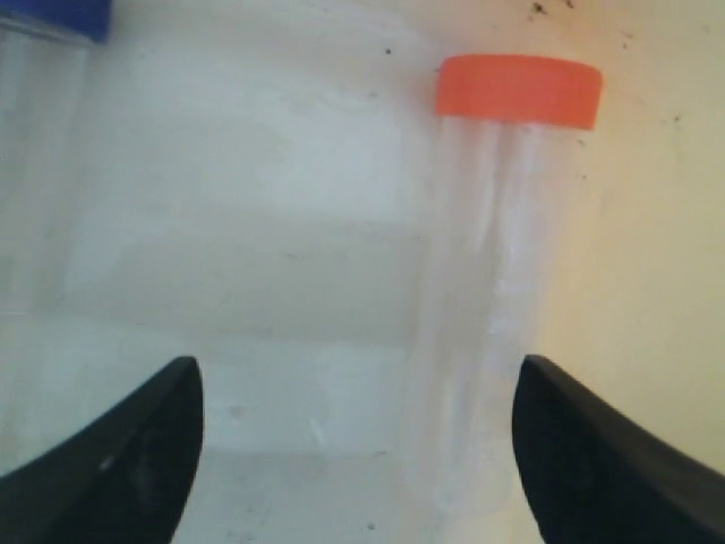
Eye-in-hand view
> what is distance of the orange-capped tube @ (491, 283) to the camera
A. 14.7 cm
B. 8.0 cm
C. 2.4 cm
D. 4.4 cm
A
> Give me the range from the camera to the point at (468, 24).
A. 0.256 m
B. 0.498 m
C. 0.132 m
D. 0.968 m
C
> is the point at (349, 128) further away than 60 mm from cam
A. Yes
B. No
A
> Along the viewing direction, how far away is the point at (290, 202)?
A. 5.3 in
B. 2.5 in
A
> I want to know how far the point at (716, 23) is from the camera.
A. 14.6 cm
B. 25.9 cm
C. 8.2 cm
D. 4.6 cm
A
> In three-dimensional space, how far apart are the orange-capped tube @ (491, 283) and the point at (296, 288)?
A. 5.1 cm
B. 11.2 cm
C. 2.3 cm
A
